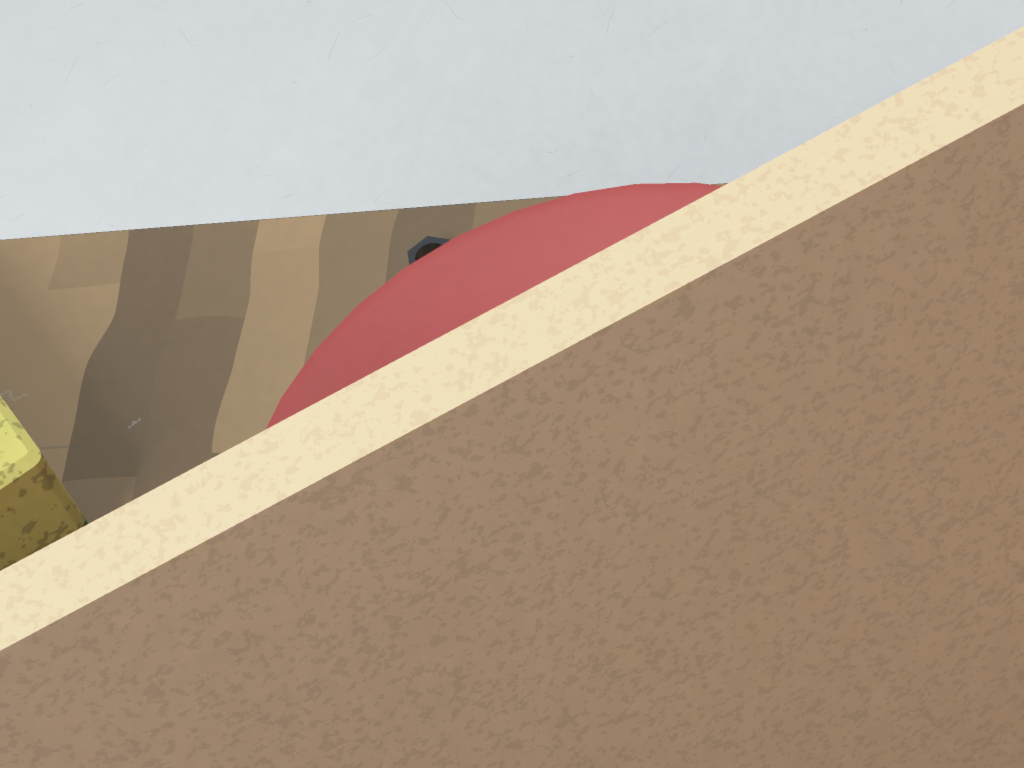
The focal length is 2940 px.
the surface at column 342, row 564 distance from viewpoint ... 32.7 centimeters
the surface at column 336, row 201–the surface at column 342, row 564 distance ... 138.0 centimeters
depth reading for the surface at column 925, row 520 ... 36.8 centimeters
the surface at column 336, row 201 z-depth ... 169.9 centimeters
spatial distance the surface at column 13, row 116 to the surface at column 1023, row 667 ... 147.8 centimeters
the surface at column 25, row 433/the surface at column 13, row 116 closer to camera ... the surface at column 25, row 433
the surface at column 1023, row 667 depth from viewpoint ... 40.1 centimeters
